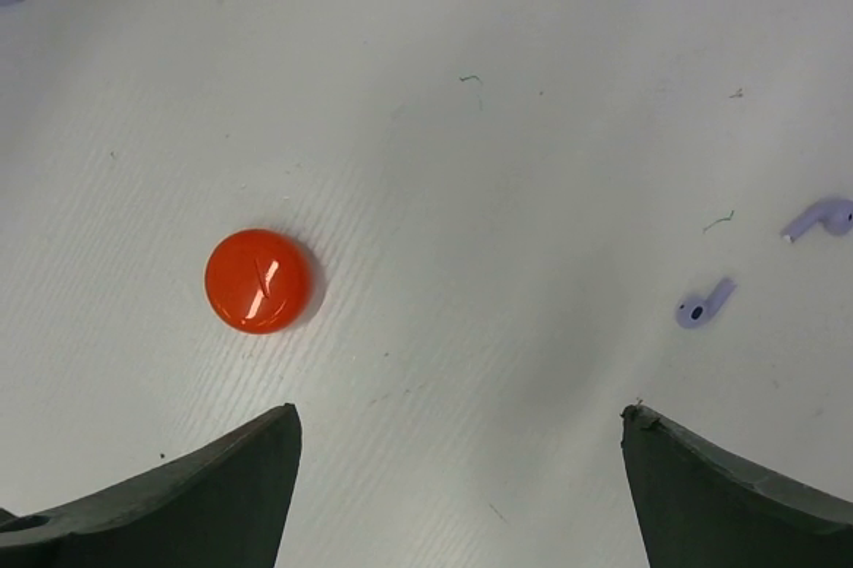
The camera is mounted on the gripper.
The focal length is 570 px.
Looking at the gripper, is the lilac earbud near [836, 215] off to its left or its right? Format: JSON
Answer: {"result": "right"}
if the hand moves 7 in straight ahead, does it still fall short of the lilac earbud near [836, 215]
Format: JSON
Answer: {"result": false}
